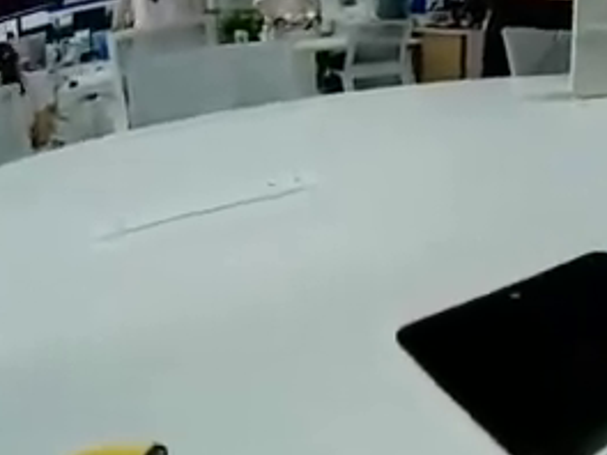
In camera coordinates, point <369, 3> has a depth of 407.2 centimetres.
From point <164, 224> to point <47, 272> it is 15.8 centimetres.
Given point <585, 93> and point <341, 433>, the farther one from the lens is point <585, 93>.
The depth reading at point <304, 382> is 30.7 centimetres.
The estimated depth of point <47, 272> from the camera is 50.9 centimetres.
